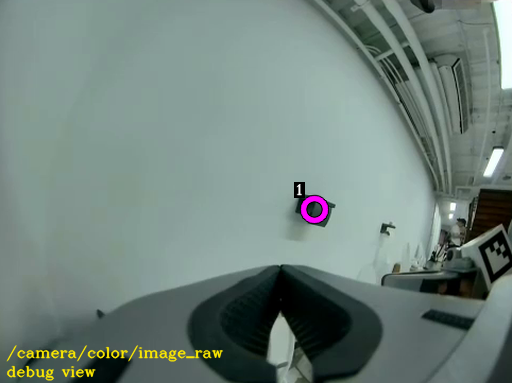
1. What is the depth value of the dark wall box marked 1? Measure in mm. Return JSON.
{"estimate_mm": 734}
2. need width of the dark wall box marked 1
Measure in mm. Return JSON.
{"estimate_mm": 124}
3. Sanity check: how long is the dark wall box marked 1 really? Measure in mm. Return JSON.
{"estimate_mm": 178}
